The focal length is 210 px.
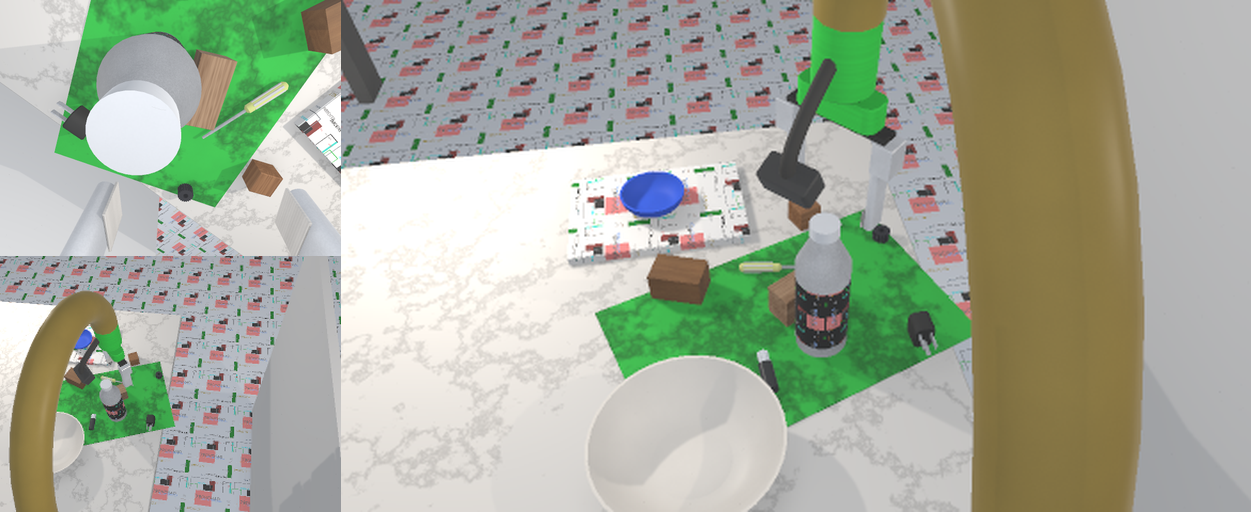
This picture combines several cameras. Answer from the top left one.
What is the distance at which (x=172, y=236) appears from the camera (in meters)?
1.350

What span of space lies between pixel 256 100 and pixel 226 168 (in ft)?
0.331

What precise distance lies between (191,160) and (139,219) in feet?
1.880

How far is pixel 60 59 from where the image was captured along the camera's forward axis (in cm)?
22.2

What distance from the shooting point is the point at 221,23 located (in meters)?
0.205

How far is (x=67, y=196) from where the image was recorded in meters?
0.605

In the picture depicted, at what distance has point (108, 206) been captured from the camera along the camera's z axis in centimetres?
9.1

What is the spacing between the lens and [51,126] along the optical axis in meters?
0.744

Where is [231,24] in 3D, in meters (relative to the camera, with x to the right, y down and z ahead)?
(0.060, -0.102, 0.206)

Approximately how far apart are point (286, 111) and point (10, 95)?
82.9cm

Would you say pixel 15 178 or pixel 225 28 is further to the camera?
pixel 15 178

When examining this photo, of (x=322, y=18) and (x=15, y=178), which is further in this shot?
(x=15, y=178)

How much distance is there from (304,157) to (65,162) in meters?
0.668

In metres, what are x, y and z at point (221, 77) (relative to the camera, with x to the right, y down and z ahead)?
(0.046, -0.046, 0.187)

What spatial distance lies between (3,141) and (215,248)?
136.1 cm

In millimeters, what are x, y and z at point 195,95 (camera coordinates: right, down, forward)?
(12, -16, 103)

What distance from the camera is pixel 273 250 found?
0.356 m

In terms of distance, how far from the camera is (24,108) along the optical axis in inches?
28.07

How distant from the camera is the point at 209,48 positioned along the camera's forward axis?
21.5 cm

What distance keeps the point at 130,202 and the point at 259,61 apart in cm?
70.0

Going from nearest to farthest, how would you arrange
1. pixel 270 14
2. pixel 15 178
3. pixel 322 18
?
1. pixel 322 18
2. pixel 270 14
3. pixel 15 178

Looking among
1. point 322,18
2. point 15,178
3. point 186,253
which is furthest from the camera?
point 186,253
